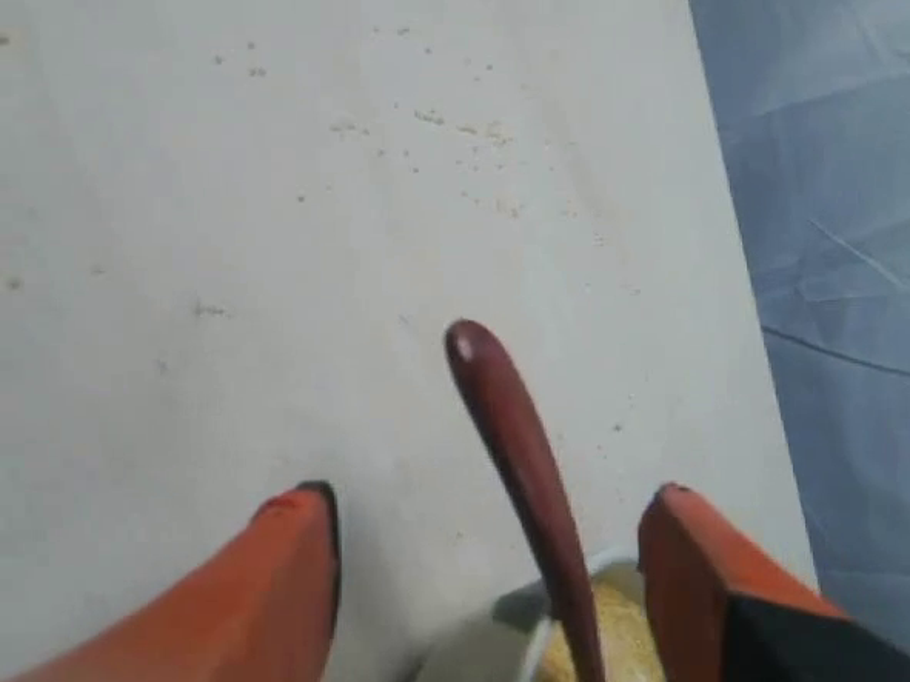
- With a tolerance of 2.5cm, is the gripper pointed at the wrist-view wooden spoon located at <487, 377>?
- Yes
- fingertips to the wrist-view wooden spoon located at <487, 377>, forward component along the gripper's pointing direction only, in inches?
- 1.4in
